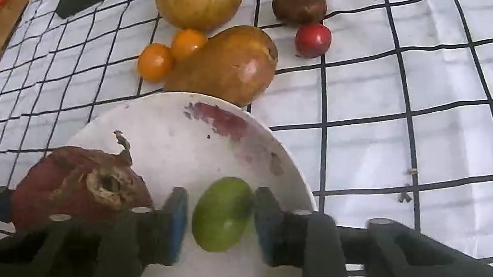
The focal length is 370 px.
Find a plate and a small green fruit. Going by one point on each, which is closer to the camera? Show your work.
Plate: at (176, 138), depth ≈ 21.7 cm
Small green fruit: at (222, 219), depth ≈ 16.4 cm
Depths: 16.4 < 21.7
Closer to the camera: small green fruit
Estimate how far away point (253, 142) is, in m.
0.179
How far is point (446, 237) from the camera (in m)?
0.134
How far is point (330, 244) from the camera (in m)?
0.078
